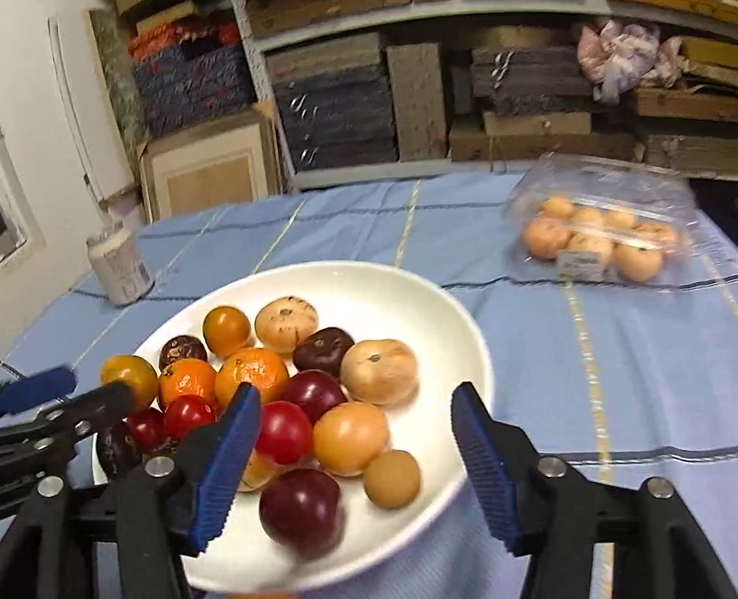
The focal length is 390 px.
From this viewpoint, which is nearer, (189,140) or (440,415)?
(440,415)

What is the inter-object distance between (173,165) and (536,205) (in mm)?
1386

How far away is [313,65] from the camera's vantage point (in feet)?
3.654

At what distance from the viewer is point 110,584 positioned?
0.146 m

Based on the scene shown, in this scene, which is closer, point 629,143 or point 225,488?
point 225,488

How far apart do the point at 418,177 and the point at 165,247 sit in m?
0.944

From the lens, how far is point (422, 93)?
111.6 cm

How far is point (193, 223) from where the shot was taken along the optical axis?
577 mm

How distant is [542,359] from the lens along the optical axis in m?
0.242

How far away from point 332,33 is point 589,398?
1256 mm

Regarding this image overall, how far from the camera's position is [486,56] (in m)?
0.975

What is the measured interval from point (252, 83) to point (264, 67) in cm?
9.1

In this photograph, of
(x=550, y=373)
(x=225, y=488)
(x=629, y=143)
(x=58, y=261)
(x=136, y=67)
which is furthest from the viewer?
(x=136, y=67)

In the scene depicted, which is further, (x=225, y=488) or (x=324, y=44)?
(x=324, y=44)

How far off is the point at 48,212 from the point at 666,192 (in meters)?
1.611

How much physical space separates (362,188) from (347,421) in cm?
41.7

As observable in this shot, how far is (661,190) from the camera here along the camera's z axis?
0.259 meters

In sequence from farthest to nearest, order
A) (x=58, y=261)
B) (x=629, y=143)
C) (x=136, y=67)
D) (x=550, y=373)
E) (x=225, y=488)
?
1. (x=136, y=67)
2. (x=58, y=261)
3. (x=629, y=143)
4. (x=550, y=373)
5. (x=225, y=488)

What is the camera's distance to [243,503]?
18.6 centimetres

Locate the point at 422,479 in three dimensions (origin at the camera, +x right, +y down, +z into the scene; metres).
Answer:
(0.027, 0.088, 0.177)

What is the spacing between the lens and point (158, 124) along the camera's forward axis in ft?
4.474

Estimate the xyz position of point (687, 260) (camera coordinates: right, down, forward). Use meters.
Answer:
(0.291, -0.034, 0.267)

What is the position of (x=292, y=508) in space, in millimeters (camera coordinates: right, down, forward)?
(-32, 89, 147)
